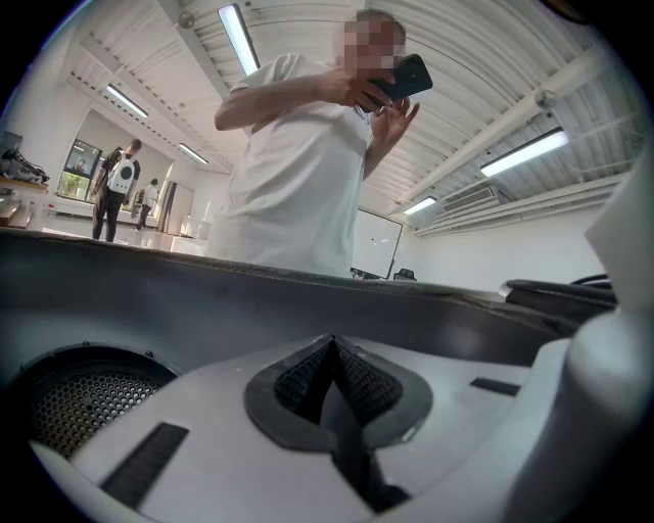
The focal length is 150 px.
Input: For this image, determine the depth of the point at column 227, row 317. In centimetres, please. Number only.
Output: 12.2
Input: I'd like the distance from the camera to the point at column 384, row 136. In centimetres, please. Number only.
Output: 35.6
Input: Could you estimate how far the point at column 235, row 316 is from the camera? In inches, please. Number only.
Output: 4.9
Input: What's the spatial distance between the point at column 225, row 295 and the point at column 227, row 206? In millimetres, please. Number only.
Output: 255
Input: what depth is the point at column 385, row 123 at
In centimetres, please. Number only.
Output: 34.4
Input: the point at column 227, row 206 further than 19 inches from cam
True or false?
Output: false
